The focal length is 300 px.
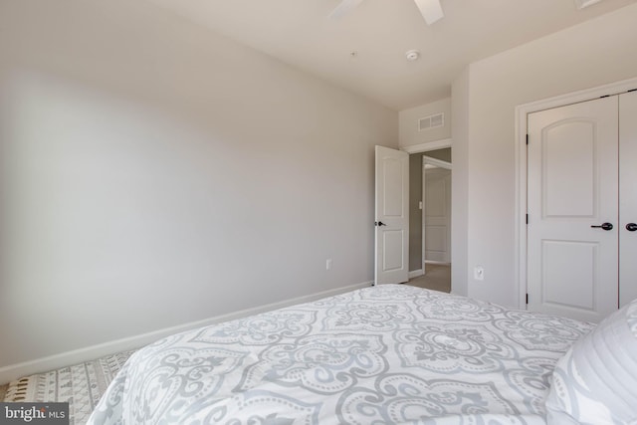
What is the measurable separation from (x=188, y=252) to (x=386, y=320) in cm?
190

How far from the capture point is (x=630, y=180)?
2.38m

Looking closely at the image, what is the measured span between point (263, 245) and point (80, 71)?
1923mm

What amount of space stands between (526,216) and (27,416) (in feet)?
12.0

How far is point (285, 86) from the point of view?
3.22 metres

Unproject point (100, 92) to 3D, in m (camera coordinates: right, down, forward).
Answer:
(-1.53, -0.85, 2.13)

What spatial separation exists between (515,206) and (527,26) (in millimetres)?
1578

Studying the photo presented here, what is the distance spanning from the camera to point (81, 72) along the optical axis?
2066mm

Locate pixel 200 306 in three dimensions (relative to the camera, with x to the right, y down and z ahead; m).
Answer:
(-1.01, 0.80, 2.60)

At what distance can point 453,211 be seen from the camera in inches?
134

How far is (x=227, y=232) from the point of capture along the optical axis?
2.76m

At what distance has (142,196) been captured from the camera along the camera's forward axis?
90.5 inches

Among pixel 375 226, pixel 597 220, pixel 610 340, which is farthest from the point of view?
pixel 375 226

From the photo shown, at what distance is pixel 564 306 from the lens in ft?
8.84

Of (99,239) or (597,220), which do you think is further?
(597,220)

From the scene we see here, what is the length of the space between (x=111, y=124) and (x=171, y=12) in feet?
3.46

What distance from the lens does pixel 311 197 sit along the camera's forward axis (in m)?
3.42

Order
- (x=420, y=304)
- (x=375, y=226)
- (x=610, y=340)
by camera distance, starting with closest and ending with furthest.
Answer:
(x=610, y=340), (x=420, y=304), (x=375, y=226)

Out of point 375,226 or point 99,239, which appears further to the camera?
point 375,226

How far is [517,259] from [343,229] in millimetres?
1822

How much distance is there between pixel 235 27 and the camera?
8.65 feet

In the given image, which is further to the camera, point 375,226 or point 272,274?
point 375,226

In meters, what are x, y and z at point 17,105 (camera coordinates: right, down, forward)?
(-1.85, -0.66, 1.86)
